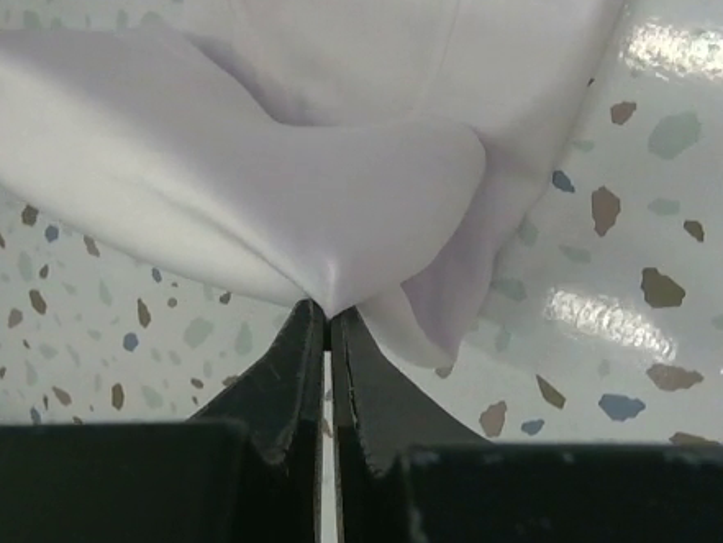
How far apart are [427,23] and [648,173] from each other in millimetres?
117

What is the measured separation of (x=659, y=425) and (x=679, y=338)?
0.041m

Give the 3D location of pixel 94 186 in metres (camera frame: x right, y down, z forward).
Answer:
(-0.077, -0.025, 0.181)

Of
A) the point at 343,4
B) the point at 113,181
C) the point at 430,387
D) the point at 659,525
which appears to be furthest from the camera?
the point at 430,387

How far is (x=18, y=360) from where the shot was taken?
0.495 meters

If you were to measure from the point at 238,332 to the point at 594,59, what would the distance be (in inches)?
9.58

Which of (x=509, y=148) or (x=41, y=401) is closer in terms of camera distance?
(x=509, y=148)

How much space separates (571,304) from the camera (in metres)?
0.296

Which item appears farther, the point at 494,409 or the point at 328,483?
the point at 494,409

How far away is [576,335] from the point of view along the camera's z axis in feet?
0.978

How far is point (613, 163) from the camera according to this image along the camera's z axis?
276mm

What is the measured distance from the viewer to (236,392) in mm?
91

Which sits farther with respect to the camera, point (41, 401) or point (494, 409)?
point (41, 401)

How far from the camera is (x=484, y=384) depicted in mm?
323

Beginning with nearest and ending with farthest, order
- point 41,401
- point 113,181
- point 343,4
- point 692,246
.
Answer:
1. point 113,181
2. point 692,246
3. point 343,4
4. point 41,401

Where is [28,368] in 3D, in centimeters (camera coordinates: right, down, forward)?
(-25.8, 7.5, 49.1)

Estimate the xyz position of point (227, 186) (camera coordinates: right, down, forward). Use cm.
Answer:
(-3.4, -2.2, 16.2)

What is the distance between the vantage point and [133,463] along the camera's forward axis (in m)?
0.032

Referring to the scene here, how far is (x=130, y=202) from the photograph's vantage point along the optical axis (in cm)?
17.6

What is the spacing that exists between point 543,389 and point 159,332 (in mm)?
242

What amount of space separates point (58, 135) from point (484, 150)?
17.3 centimetres

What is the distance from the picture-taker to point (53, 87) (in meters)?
0.185
